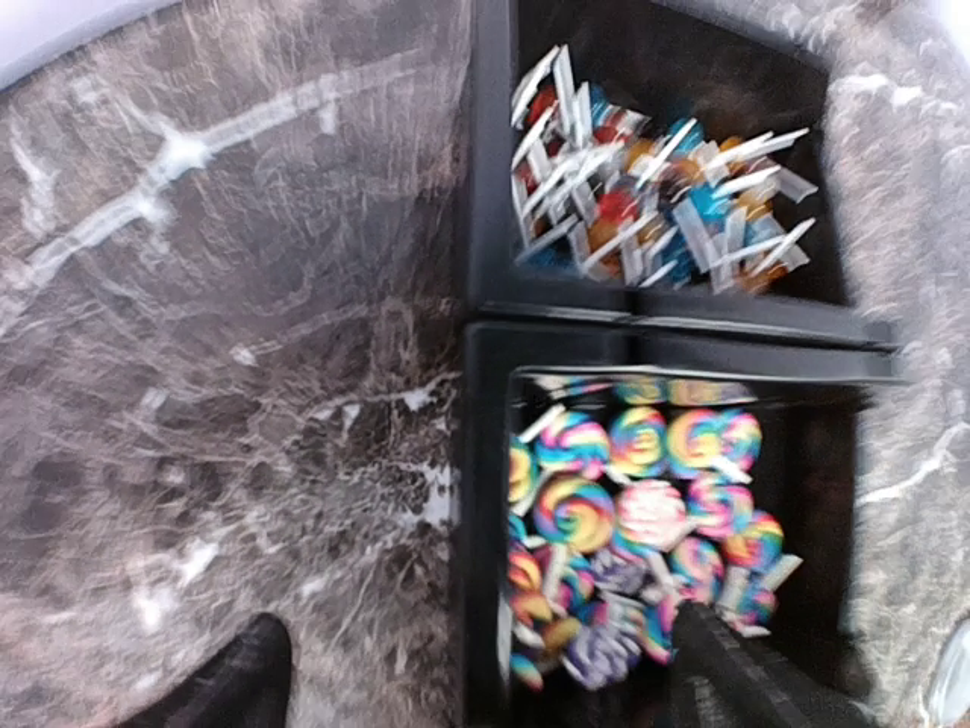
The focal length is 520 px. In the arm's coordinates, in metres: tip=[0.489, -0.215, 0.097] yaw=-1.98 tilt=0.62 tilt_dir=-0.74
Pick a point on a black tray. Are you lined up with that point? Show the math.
Black tray: pixel (678, 67)
Going straight down, the gripper lands at: (483, 641)
Gap right in the image: about 0.085 m
Gap up in the image: about 0.173 m
Image right, in the arm's axes = (cos(yaw), sin(yaw)) = (cos(-1.98), sin(-1.98)) = (-0.398, -0.917)
Image up, in the arm's axes = (-sin(yaw), cos(yaw)) = (0.917, -0.398)
Move = gap right * image right + gap up * image up = 0.085 * (-0.398, -0.917) + 0.173 * (0.917, -0.398) = (0.125, -0.147) m
Goal = tip + move = (0.489, -0.215) + (0.125, -0.147) = (0.614, -0.362) m
Distance to move = sqrt(0.125^2 + (-0.147)^2) = 0.193 m
Lined up (within 0.02 m)? 0.193 >= 0.02, so no
